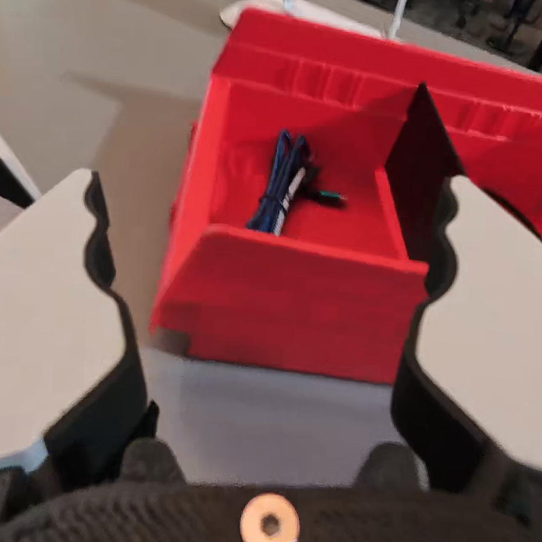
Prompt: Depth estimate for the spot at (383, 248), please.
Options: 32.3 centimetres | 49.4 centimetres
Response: 32.3 centimetres

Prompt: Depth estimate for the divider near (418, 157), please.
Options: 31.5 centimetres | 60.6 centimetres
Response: 31.5 centimetres

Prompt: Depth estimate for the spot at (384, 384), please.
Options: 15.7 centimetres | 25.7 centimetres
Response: 25.7 centimetres

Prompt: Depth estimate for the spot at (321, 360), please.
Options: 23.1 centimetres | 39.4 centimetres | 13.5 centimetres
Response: 23.1 centimetres

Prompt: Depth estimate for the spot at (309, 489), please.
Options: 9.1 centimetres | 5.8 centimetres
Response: 5.8 centimetres

